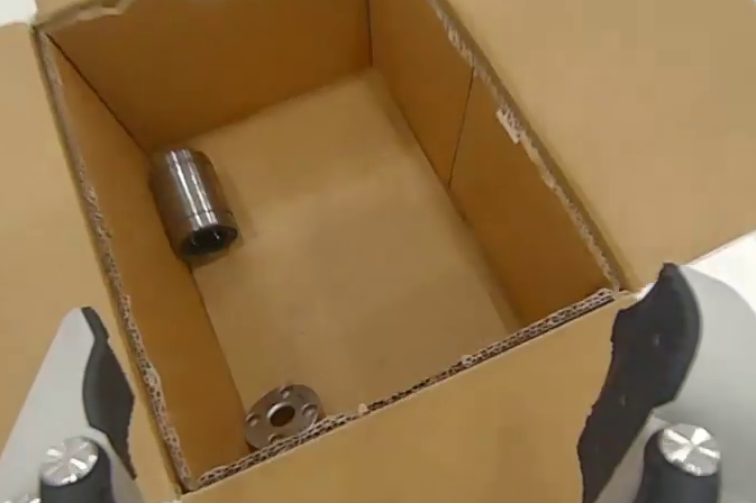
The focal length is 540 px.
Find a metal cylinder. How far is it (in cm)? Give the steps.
Pixel: (194, 202)
Endpoints: (169, 151), (214, 257)
Size in the image = √((214 − 169)² + (257 − 151)²) = 115 px
Actual size ≈ 8.8 cm
Depth = focal length × actual size ÷ size in the image = 540 × 8.8 ÷ 115 = 41.3 cm
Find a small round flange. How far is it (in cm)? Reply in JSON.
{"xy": [284, 411], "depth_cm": 38.5}
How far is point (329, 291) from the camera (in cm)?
42.5
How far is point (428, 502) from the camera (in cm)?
20.3
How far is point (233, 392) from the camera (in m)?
0.39
